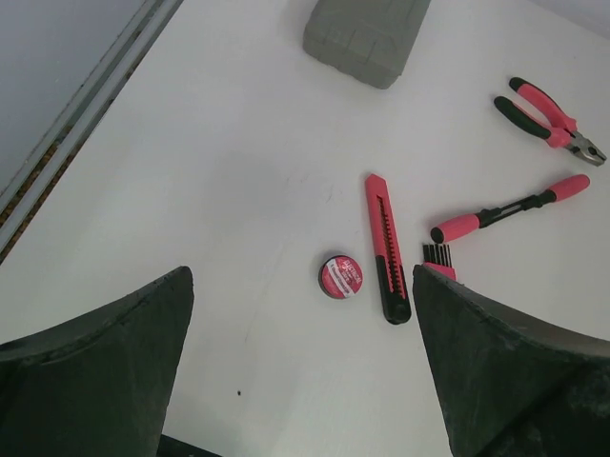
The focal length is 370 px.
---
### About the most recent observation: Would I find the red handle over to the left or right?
right

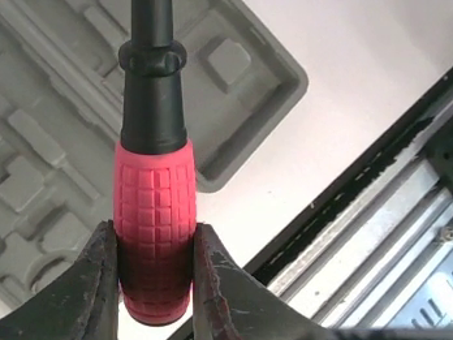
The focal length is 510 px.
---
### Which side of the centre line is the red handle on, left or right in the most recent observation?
left

